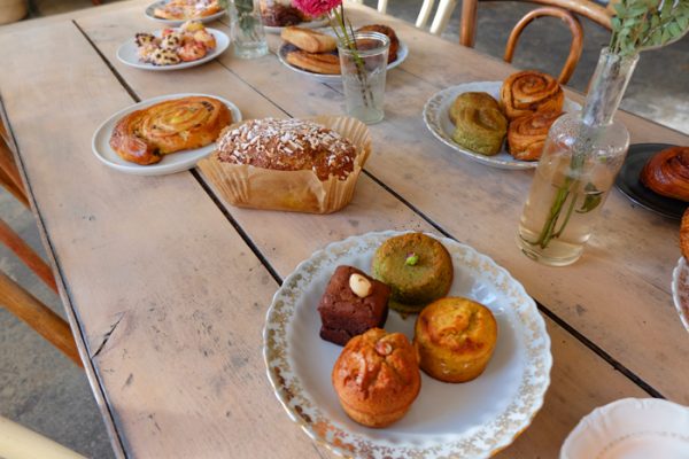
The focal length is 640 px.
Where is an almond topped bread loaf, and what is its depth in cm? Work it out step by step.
Location: (288, 147)
Opposite edges: (218, 140), (355, 155)
Apparent span = sqrt((355 - 218)^2 + (155 - 140)^2) = 138 px
Real span: about 15.2 cm
Distance from the camera = focal length * real span / apparent span = 640 * 15.2 / 138 = 70.5 cm
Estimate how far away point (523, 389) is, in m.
0.527
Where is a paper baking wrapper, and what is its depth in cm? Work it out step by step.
Location: (289, 183)
Opposite edges: (218, 192), (370, 153)
Apparent span = sqrt((370 - 218)^2 + (192 - 153)^2) = 157 px
Real span: about 17.5 cm
Distance from the camera = focal length * real span / apparent span = 640 * 17.5 / 157 = 71.3 cm
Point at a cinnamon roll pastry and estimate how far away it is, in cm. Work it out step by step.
Location: (169, 129)
Opposite edges: (110, 146), (229, 111)
Apparent span = sqrt((229 - 110)^2 + (146 - 111)^2) = 124 px
Real span: about 15.5 cm
Distance from the camera = focal length * real span / apparent span = 640 * 15.5 / 124 = 80.0 cm
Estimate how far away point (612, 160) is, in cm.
59.7
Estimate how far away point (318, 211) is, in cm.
72.8
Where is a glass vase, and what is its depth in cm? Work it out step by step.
Location: (577, 169)
Opposite edges: (540, 261), (622, 56)
Apparent span = sqrt((622 - 540)^2 + (261 - 56)^2) = 221 px
Real span: about 20.9 cm
Distance from the camera = focal length * real span / apparent span = 640 * 20.9 / 221 = 60.5 cm
